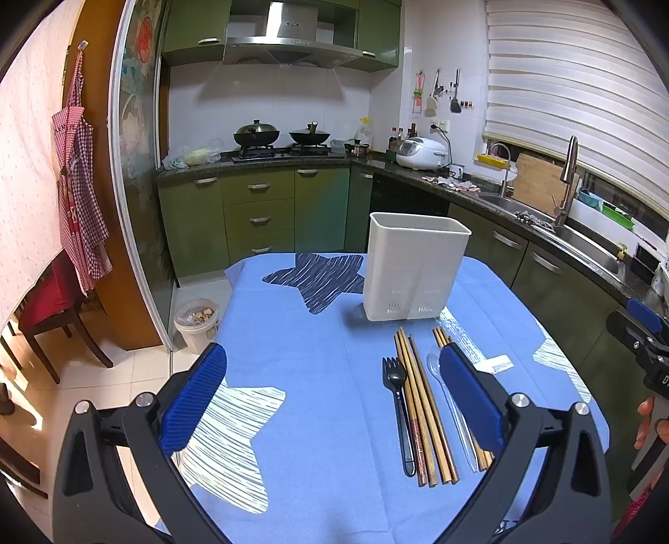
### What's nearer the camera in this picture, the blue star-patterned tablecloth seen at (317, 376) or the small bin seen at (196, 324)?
blue star-patterned tablecloth

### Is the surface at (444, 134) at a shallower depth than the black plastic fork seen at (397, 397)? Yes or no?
No.

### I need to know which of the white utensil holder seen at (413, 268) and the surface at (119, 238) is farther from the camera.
surface at (119, 238)

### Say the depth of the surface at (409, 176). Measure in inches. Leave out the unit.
47.7

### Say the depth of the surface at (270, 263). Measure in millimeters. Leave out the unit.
541

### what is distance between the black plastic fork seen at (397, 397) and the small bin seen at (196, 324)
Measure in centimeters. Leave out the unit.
111.7

